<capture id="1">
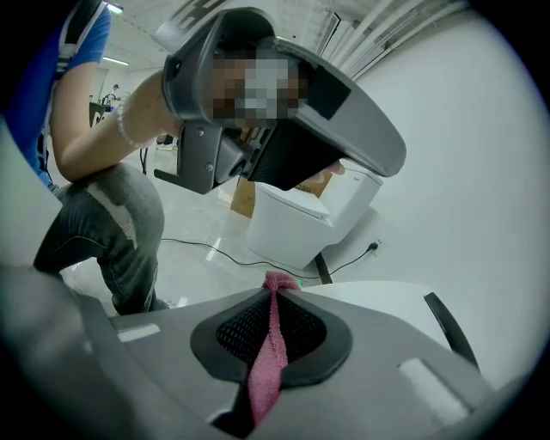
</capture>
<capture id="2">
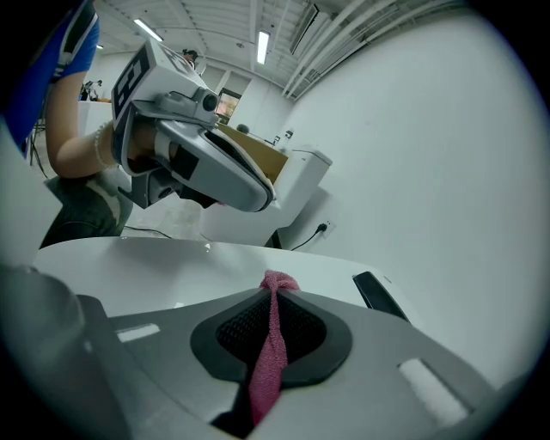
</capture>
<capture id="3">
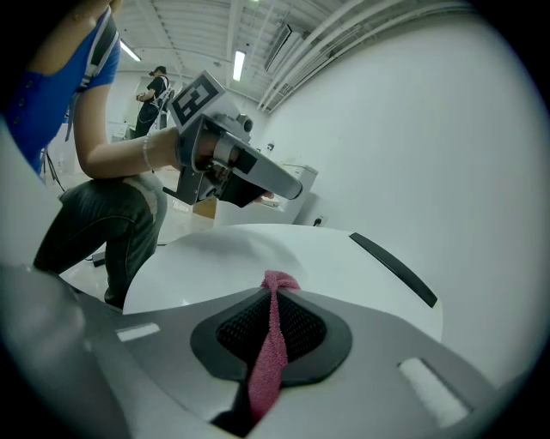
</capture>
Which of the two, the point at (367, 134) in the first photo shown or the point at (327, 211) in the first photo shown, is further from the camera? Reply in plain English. The point at (327, 211) in the first photo shown is further away.
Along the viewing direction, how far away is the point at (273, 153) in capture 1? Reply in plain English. 0.116 meters.
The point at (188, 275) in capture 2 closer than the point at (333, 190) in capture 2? Yep.
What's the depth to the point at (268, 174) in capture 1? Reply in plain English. About 0.127 meters from the camera.
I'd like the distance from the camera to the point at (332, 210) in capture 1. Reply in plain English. 0.700 meters.
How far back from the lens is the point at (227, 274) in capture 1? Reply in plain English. Roughly 0.597 meters from the viewpoint.
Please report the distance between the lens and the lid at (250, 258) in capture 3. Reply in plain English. The lid at (250, 258) in capture 3 sits about 0.170 meters away.
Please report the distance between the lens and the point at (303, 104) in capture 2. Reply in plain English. I'd say 2.168 meters.
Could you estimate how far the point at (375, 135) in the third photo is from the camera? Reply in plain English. The depth is 0.566 meters.
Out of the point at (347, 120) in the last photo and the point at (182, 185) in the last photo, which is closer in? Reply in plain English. The nearer one is the point at (182, 185) in the last photo.
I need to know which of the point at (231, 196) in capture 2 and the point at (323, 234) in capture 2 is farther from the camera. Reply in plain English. The point at (323, 234) in capture 2 is more distant.
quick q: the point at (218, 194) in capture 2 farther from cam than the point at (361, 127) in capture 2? Nope.
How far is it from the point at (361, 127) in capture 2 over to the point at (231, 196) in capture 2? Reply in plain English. roughly 0.908 meters
